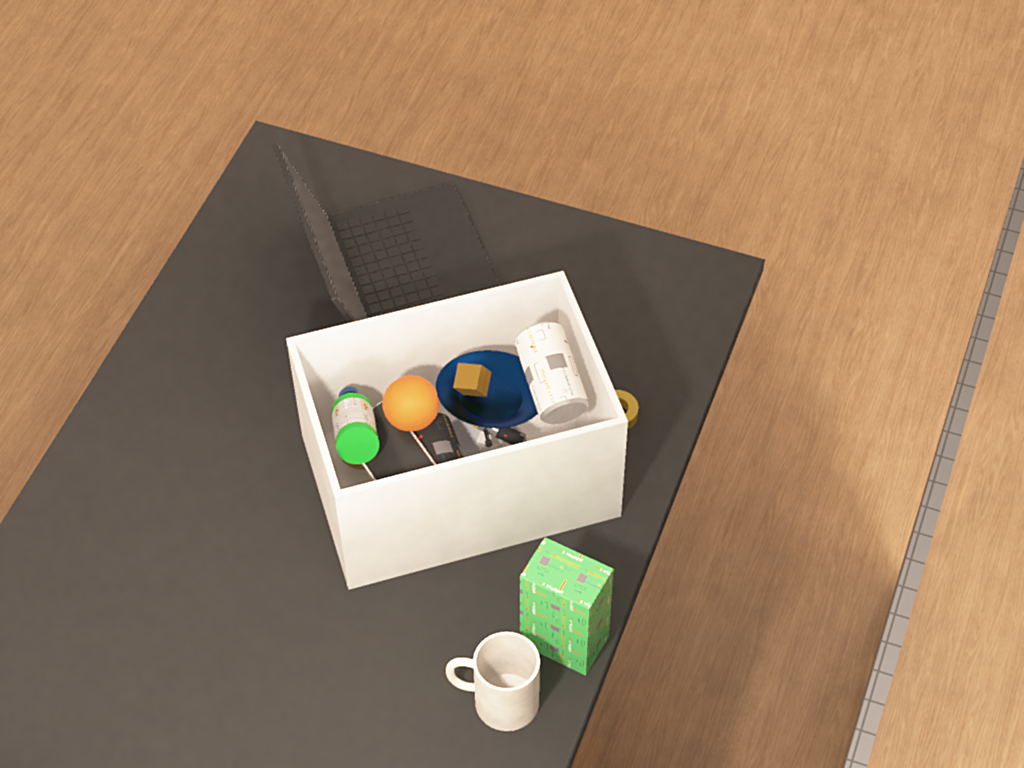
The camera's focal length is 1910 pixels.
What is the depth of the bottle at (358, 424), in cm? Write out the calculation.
True size: about 5.2 cm
Edge pixels: (334, 428), (374, 422)
Size in pixels = sqrt((374 - 334)^2 + (428 - 422)^2) = 40 px
Depth = focal length * true size / size in pixels = 1910 * 5.2 / 40 = 248.3 cm
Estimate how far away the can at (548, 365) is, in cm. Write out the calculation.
True size: about 13.2 cm
Edge pixels: (535, 324), (567, 420)
Size in pixels = sqrt((567 - 535)^2 + (420 - 324)^2) = 101 px
Depth = focal length * true size / size in pixels = 1910 * 13.2 / 101 = 249.6 cm
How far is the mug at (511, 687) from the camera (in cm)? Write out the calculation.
True size: about 11.2 cm
Edge pixels: (478, 647), (534, 714)
Size in pixels = sqrt((534 - 478)^2 + (714 - 647)^2) = 87 px
Depth = focal length * true size / size in pixels = 1910 * 11.2 / 87 = 245.9 cm
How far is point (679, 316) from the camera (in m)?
2.79
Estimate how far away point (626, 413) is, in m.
2.66
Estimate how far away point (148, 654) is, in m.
2.46
